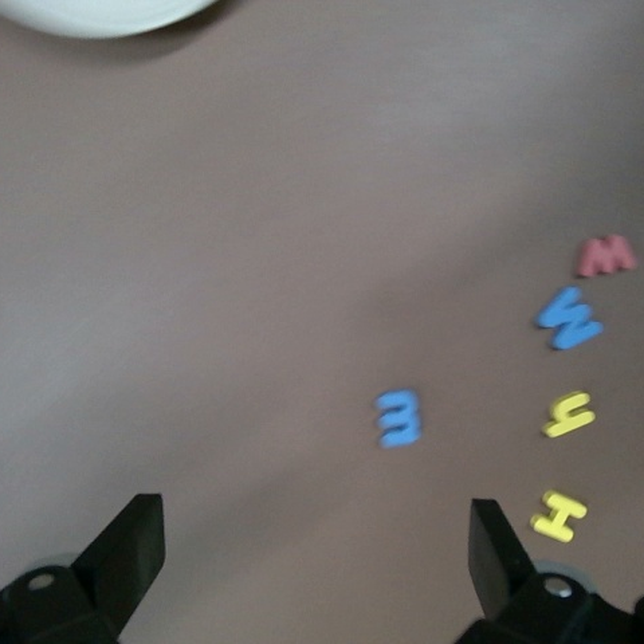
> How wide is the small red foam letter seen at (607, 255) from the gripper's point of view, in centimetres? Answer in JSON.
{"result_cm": 2.3}
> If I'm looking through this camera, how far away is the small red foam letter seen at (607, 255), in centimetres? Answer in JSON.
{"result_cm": 34.6}
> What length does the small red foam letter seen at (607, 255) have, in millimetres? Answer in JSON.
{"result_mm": 36}
